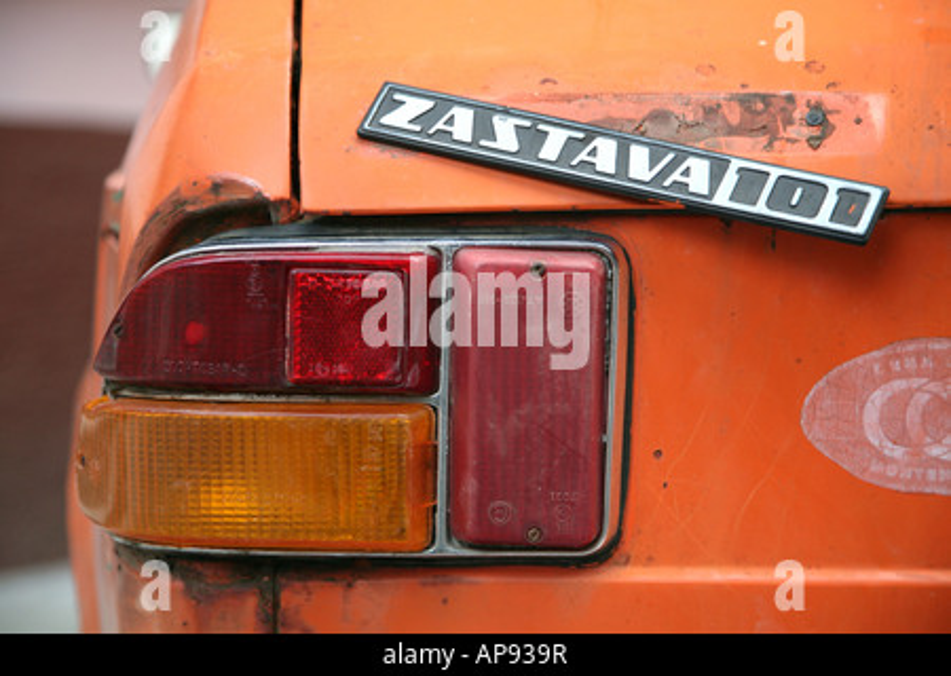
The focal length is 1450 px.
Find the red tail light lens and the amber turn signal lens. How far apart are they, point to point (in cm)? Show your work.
Red tail light lens: pixel (273, 324), depth ≈ 67.6 cm
Amber turn signal lens: pixel (258, 472), depth ≈ 67.8 cm
Gap in the image plane ≈ 6.9 cm
Depth gap = 67.8 − 67.6 = 0.2 cm
Distance = √(gap in the image plane² + depth gap²) = √(6.9² + 0.2²) = 6.9 cm
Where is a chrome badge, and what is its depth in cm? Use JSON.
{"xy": [624, 163], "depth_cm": 68.4}
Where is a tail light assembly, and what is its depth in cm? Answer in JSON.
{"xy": [368, 398], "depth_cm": 68.0}
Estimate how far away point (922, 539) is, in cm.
69.2
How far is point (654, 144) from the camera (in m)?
0.686
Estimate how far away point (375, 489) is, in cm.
67.4
